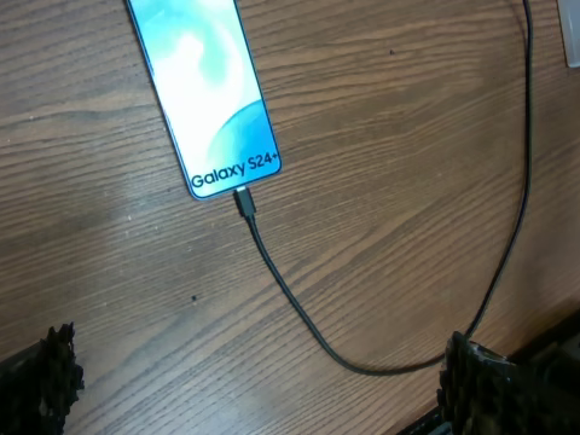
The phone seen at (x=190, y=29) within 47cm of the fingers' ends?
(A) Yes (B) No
A
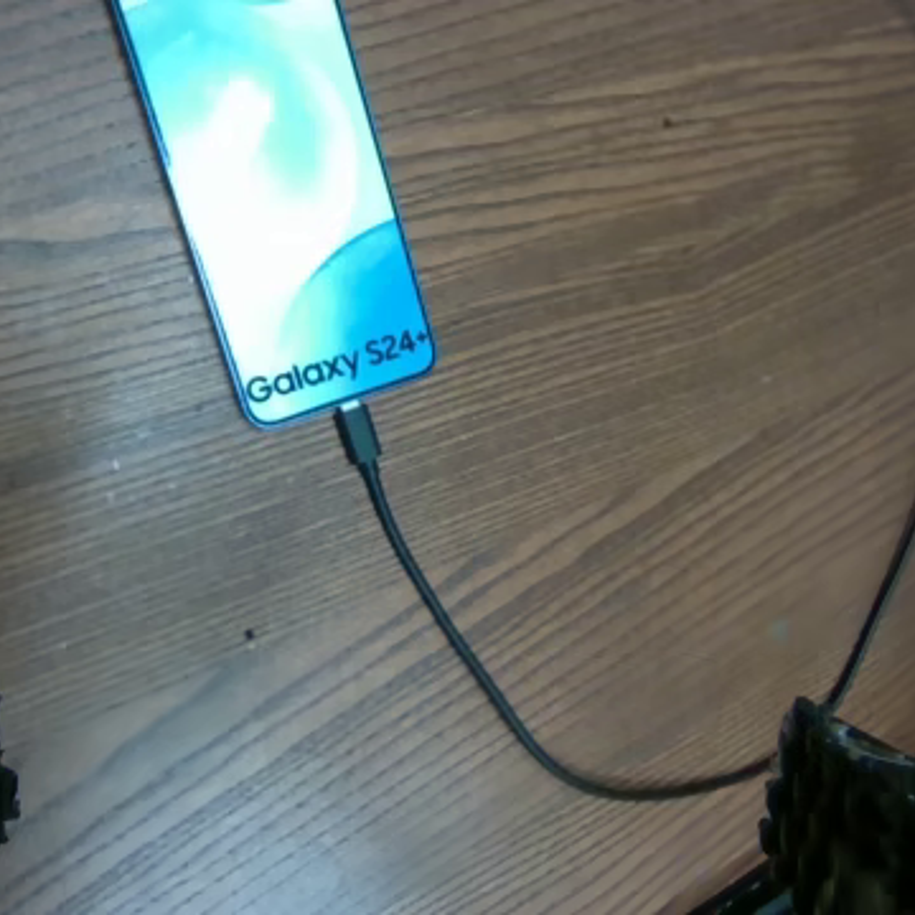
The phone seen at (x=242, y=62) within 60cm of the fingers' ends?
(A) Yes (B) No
A
